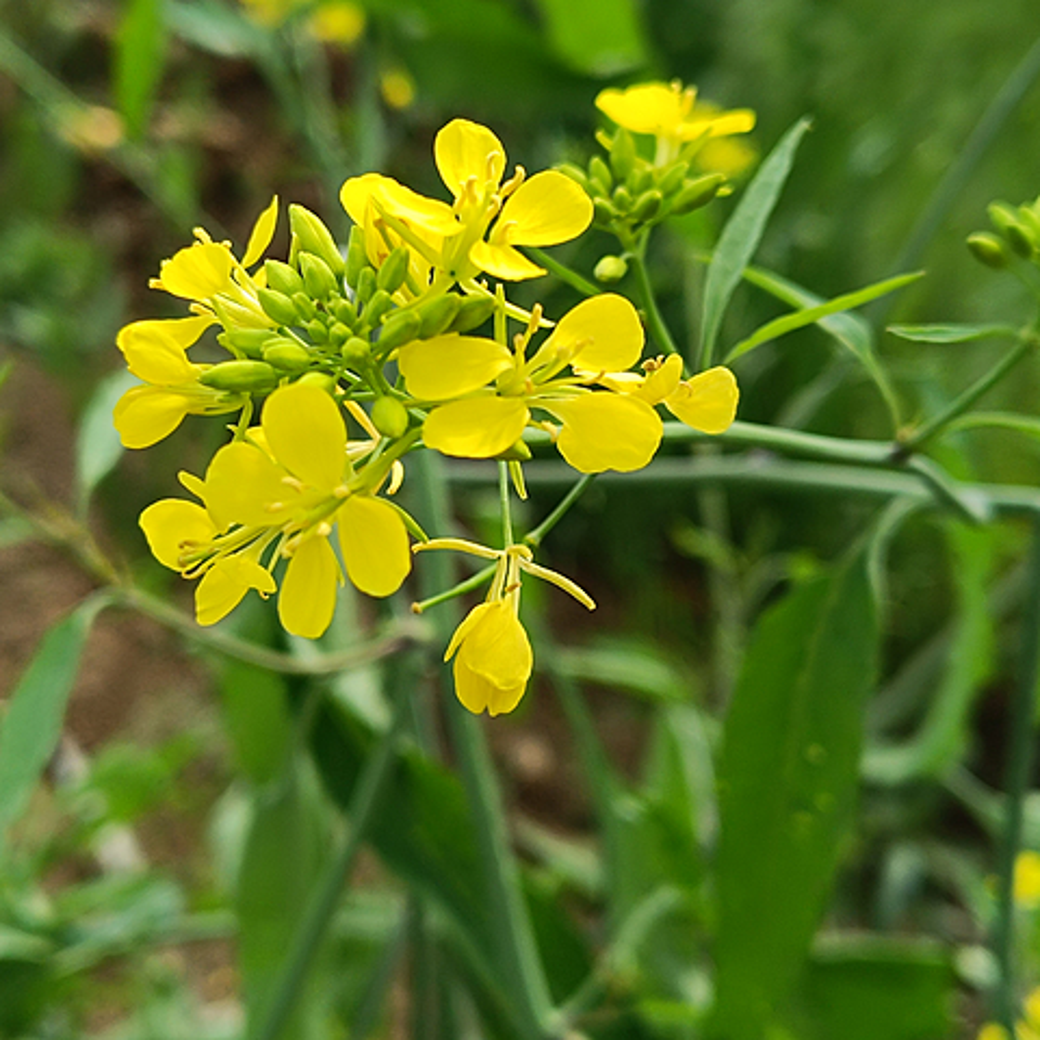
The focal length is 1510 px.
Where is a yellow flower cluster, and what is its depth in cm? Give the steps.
Position in the image: (393, 393)
Endpoints: (141, 518), (614, 293)
Size in the image = sqrt((614 - 141)^2 + (518 - 293)^2) = 524 px
True size ≈ 3.8 cm
Depth = focal length * true size / size in the image = 1510 * 3.8 / 524 = 11.0 cm
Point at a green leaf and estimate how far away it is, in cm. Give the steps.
Position in the image: (746, 235)
Endpoints: (705, 367), (800, 120)
Size in the image = sqrt((800 - 705)^2 + (367 - 120)^2) = 265 px
True size ≈ 2.3 cm
Depth = focal length * true size / size in the image = 1510 * 2.3 / 265 = 13.1 cm
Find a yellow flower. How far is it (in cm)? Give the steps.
Position in the image: (284, 516)
Endpoints: (157, 557), (388, 471)
Size in the image = sqrt((388 - 157)^2 + (557 - 471)^2) = 246 px
True size ≈ 1.8 cm
Depth = focal length * true size / size in the image = 1510 * 1.8 / 246 = 11.0 cm
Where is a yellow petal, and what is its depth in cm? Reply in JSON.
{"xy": [607, 432], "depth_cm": 10.5}
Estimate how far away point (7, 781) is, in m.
0.147
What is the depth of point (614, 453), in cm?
10.4
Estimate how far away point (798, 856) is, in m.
0.163
